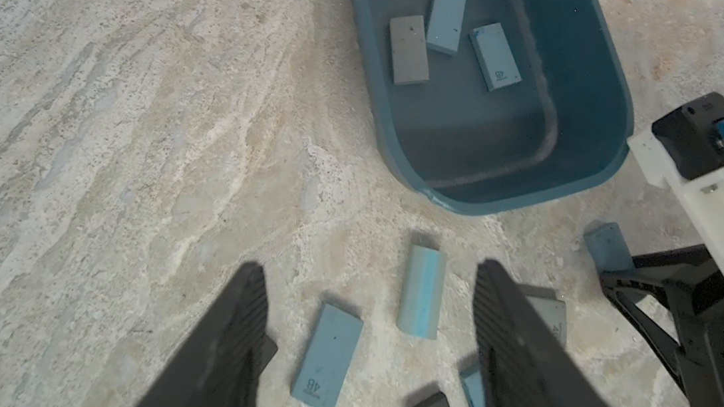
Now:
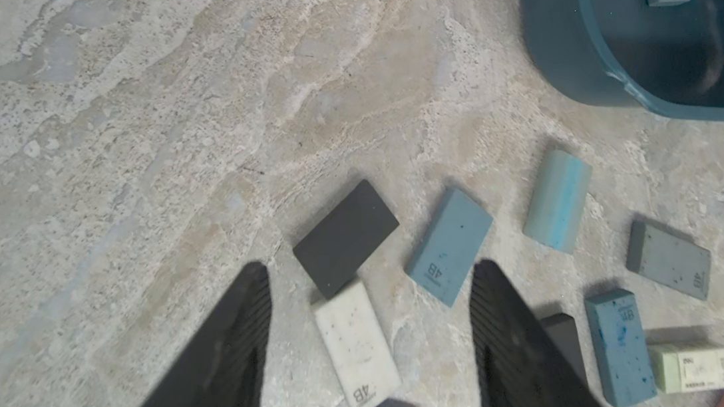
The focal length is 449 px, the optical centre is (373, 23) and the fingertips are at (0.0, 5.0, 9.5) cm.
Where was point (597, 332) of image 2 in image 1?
[470, 403]
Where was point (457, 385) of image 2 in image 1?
out of view
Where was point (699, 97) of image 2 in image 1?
[534, 167]
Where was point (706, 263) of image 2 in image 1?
[562, 314]
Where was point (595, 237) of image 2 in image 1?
[464, 312]
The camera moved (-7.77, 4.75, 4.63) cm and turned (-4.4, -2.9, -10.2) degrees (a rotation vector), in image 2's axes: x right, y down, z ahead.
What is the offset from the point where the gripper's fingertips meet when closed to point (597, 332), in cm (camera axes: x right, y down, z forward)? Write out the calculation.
In image 1: (470, 403)
Lens distortion: small
With the camera's turn undone = (470, 403) rotated by (4.4, 2.9, 10.2) degrees = (425, 362)
Shift in x = 425 − 597 = -172 px
Pixels from centre = 425 − 373 = 52 px
Depth = (focal length × move right − pixels from centre × move ahead) ÷ shift = (449 × (-7.77) − 52 × 4.63) ÷ (-172) = (-3488.73 − 240.76) ÷ (-172) = -3729.49 ÷ (-172) = 21.7 cm
Right of the camera ≈ 10.9 cm
Down from the camera ≈ 14.0 cm
Offset = (right, down, depth) − fingertips = (10.9, 14.0, 21.7) − (0.0, 5.0, 9.5) = (10.9, 9.0, 12.2) cm
Would closing now pinch that exact spot? no
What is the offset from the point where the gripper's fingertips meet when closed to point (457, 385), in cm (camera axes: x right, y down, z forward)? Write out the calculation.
In image 1: out of view, so can't triangulate
Estimated depth ≈ 20.8 cm
Right of the camera ≈ 3.9 cm
Down from the camera ≈ 15.7 cm
Offset = (right, down, depth) − fingertips = (3.9, 15.7, 20.8) − (0.0, 5.0, 9.5) = (3.9, 10.7, 11.3) cm
Would closing now pinch that exact spot? no
